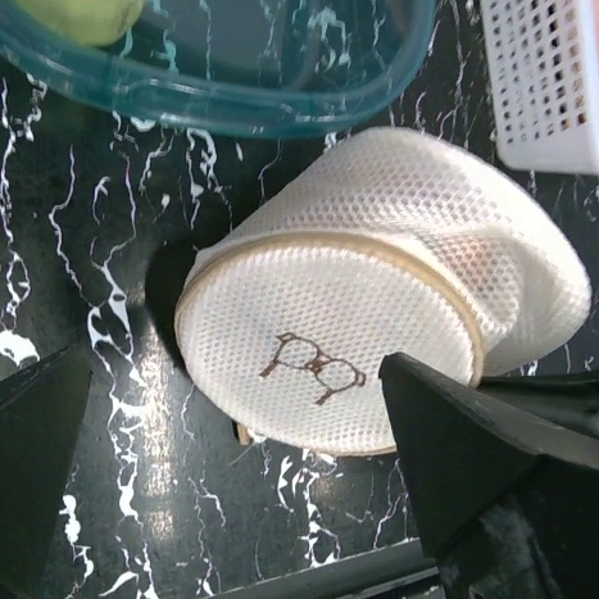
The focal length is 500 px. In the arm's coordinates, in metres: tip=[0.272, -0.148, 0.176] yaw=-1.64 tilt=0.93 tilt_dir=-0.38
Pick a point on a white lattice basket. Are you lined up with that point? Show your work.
White lattice basket: at (550, 87)
Going straight down, the gripper lands at: (135, 327)
Error right in the picture ~ 0.259 m
Error up in the picture ~ 0.162 m
Picture right, in the arm's axes = (cos(yaw), sin(yaw)) = (cos(-1.64), sin(-1.64)) = (-0.069, -0.998)
Picture up, in the arm's axes = (-sin(yaw), cos(yaw)) = (0.998, -0.069)
Move = error right * picture right + error up * picture up = 0.259 * (-0.069, -0.998) + 0.162 * (0.998, -0.069) = (0.144, -0.270) m
Goal = tip + move = (0.272, -0.148) + (0.144, -0.270) = (0.416, -0.418) m
Distance to move = sqrt(0.144**2 + (-0.270)**2) = 0.306 m
Lined up (within 0.02 m)? 0.306 >= 0.02, so no
